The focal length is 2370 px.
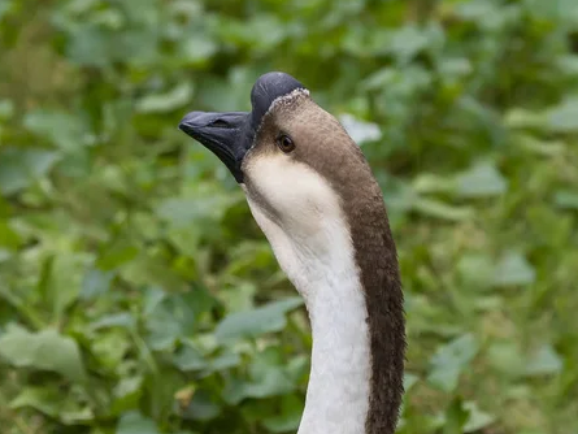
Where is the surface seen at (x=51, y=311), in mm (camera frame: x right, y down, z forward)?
(-785, 311, 7829)

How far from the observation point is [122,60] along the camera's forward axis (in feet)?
34.4

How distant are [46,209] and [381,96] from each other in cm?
155

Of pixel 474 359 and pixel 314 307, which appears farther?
pixel 474 359

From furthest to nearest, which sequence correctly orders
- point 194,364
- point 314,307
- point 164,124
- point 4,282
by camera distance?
point 164,124 → point 4,282 → point 194,364 → point 314,307

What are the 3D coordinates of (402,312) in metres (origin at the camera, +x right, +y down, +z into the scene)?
(0.23, 0.19, 4.81)

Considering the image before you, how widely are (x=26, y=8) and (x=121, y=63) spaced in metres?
1.17

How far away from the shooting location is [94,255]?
8472 millimetres

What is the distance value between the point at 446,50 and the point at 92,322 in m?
3.42

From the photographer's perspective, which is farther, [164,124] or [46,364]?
[164,124]

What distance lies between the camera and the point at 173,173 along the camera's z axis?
9.54 meters

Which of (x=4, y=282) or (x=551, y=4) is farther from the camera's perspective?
(x=551, y=4)

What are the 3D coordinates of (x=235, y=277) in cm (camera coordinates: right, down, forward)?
(-19, 22, 852)

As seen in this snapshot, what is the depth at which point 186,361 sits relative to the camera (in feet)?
21.9

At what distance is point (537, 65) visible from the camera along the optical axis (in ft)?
35.8

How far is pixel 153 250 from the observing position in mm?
8344

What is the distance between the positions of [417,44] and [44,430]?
150 inches

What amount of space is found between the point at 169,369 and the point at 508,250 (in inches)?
107

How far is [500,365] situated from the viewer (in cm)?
815

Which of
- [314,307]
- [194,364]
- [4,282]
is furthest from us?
[4,282]

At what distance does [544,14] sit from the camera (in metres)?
11.2

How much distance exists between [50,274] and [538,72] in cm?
372

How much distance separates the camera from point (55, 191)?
9421 mm
